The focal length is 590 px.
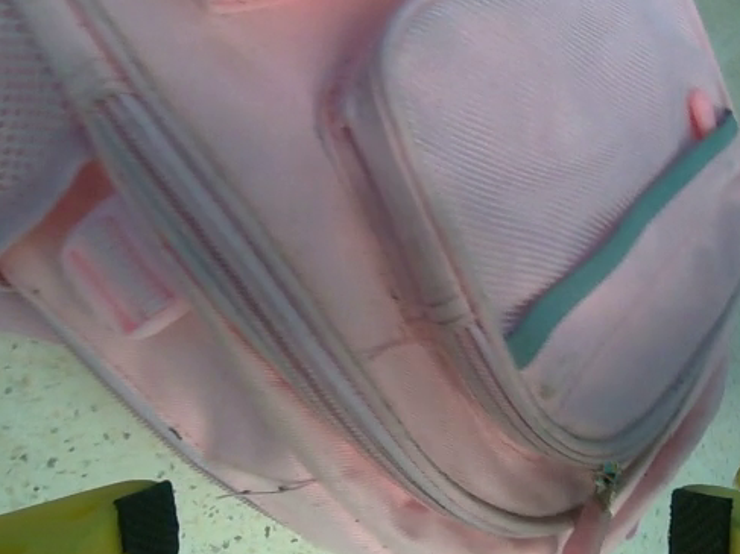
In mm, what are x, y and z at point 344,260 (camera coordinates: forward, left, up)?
(148, 6, 4)

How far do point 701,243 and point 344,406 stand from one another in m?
0.168

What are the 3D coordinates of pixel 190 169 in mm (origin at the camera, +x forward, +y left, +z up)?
(139, 41, 25)

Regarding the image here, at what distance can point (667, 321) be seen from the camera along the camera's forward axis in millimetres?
203

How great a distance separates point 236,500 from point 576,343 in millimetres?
146

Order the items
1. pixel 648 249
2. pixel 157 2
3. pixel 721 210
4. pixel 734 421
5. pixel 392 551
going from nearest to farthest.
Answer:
1. pixel 157 2
2. pixel 392 551
3. pixel 648 249
4. pixel 721 210
5. pixel 734 421

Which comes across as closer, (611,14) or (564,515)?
(564,515)

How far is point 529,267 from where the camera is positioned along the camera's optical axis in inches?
6.26

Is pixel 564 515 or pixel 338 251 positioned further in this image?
pixel 564 515

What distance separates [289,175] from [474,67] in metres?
0.060

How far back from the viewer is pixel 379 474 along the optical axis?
0.534 feet

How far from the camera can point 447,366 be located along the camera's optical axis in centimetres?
15.5

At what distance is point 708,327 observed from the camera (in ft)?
0.722

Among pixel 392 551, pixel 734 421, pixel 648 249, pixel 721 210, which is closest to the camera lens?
pixel 392 551

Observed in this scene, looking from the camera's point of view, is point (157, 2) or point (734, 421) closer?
point (157, 2)

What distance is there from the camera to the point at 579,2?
8.07 inches

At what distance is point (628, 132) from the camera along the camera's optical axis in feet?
0.697

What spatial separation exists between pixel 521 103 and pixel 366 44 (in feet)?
0.163

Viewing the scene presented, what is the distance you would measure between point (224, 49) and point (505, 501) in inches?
5.63

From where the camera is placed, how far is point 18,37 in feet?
0.467

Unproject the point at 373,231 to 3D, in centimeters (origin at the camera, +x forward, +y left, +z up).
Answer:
(15.0, -0.1, 1.1)

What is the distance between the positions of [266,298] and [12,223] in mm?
67

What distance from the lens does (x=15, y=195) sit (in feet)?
0.501
